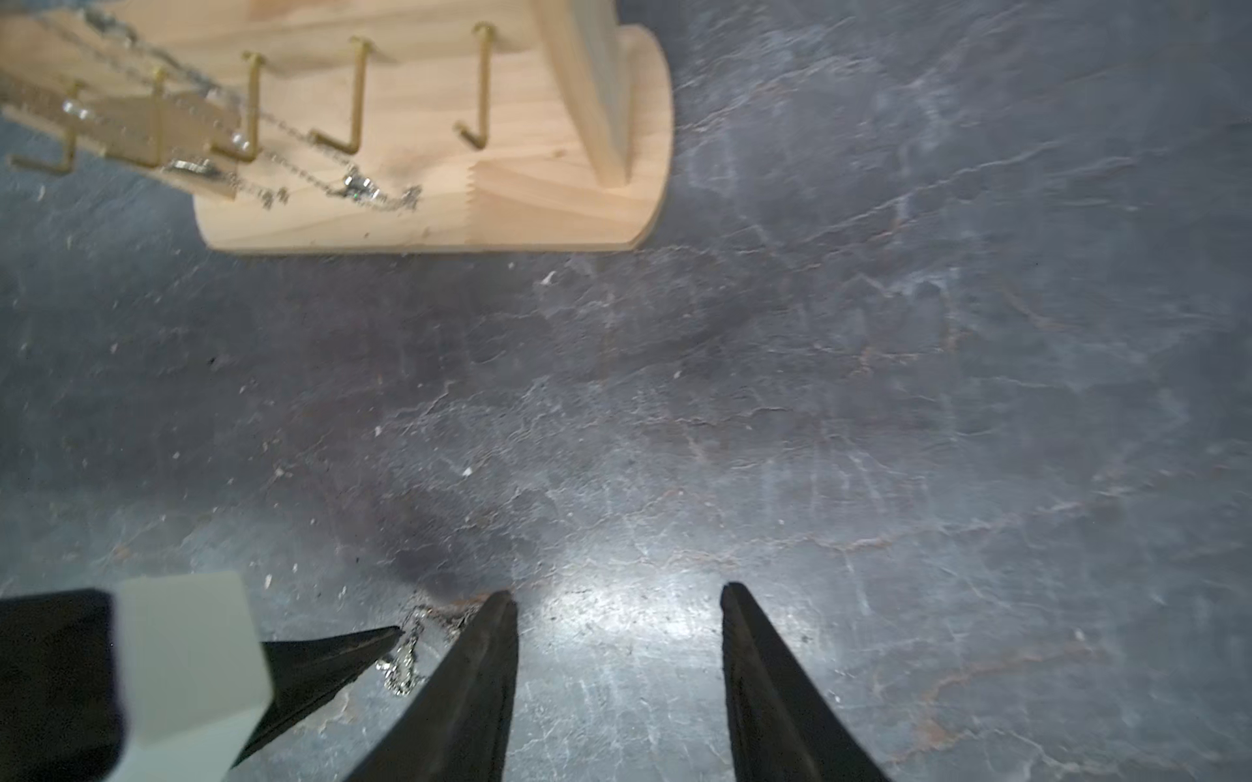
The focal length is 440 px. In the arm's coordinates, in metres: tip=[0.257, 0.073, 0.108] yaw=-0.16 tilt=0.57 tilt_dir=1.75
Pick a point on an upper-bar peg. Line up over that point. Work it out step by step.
Upper-bar peg: pixel (362, 44)
Going straight down, the gripper lands at: (665, 517)
Error right in the image ~ -0.083 m
Error up in the image ~ 0.147 m
Image right, in the arm's axes = (cos(yaw), sin(yaw)) = (cos(-0.16), sin(-0.16)) = (0.987, -0.159)
Image up, in the arm's axes = (-sin(yaw), cos(yaw)) = (0.159, 0.987)
Move = error right * image right + error up * image up = -0.083 * (0.987, -0.159) + 0.147 * (0.159, 0.987) = (-0.059, 0.158) m
Goal = tip + move = (0.257, 0.073) + (-0.059, 0.158) = (0.198, 0.231) m
Length of the move = sqrt((-0.059)**2 + 0.158**2) = 0.169 m
Already lined up (within 0.02 m)? 0.169 >= 0.02, so no
